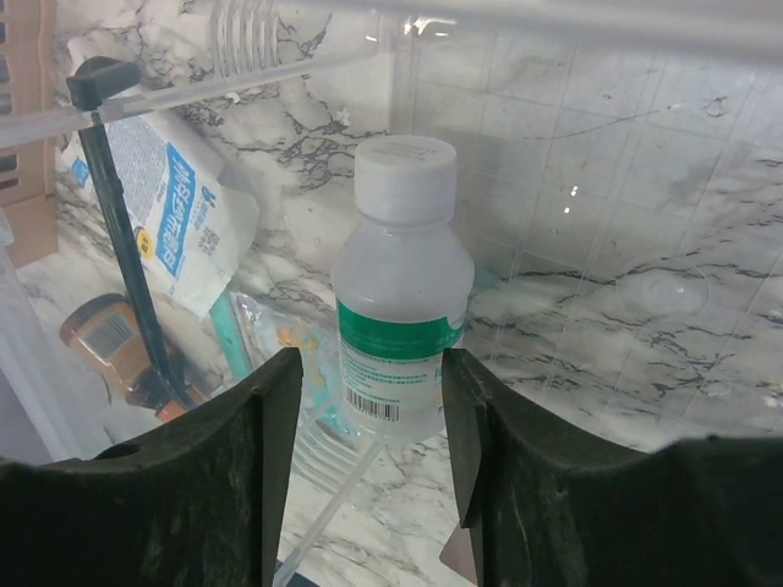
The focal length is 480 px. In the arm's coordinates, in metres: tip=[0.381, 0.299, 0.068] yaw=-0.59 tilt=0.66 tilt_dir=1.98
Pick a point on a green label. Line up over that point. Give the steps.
Green label: pixel (394, 335)
Where the gripper would land: (371, 354)
Gap right in the image ≈ 0.007 m
Gap up in the image ≈ 0.009 m
Image right, in the arm's axes = (cos(yaw), sin(yaw)) = (cos(-0.59), sin(-0.59)) = (0.831, -0.556)
Image up, in the arm's axes = (-sin(yaw), cos(yaw)) = (0.556, 0.831)
Move = gap right × image right + gap up × image up = 0.007 × (0.831, -0.556) + 0.009 × (0.556, 0.831) = (0.011, 0.004) m
New position = tip + move = (0.381, 0.299) + (0.011, 0.004) = (0.392, 0.303) m
Length of the move = √(0.011² + 0.004²) = 0.012 m
Already lined up (within 0.02 m)? 0.012 < 0.02, so yes
